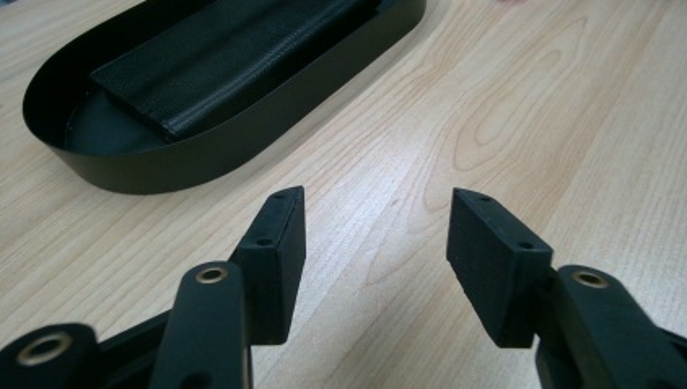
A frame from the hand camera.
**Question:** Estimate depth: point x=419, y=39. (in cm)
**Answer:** 25.2

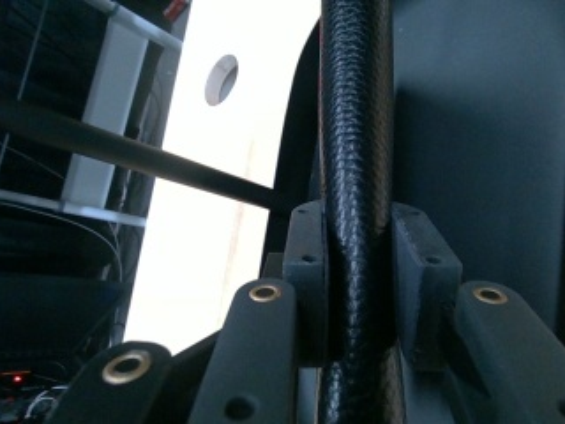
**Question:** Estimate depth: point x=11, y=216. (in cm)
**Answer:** 141.1

